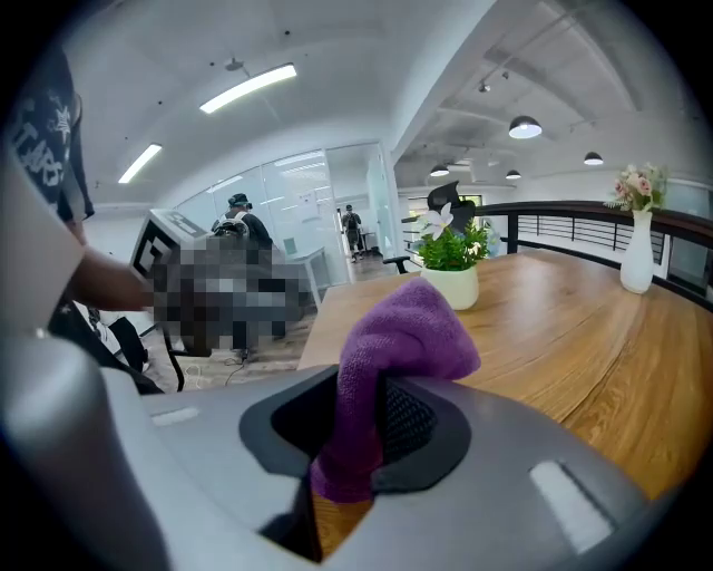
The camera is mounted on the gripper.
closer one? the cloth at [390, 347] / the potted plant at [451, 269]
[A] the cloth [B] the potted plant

A

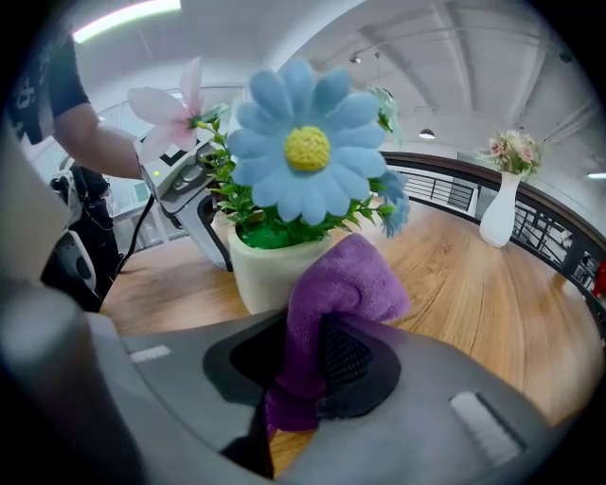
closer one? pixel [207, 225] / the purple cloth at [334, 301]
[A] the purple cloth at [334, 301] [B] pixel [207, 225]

A

